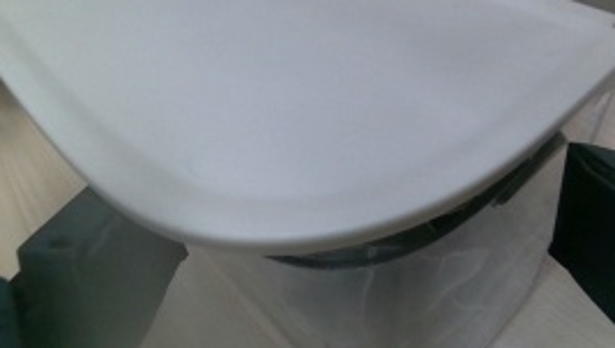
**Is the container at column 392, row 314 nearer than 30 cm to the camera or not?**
yes

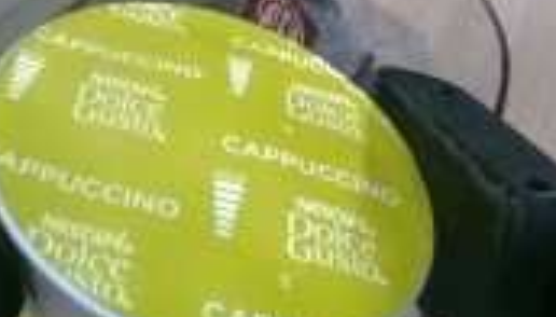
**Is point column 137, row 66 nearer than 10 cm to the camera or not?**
yes

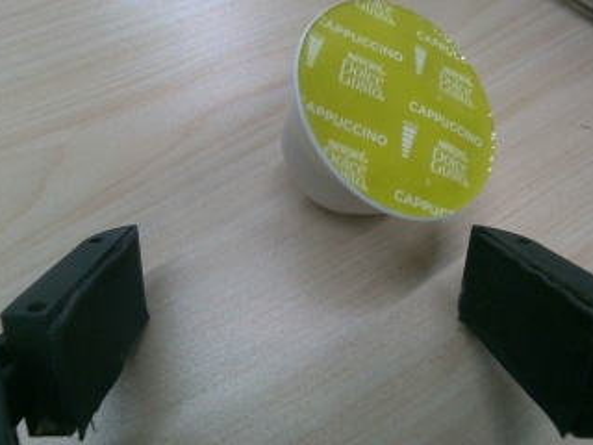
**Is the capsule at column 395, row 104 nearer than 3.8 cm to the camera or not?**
no

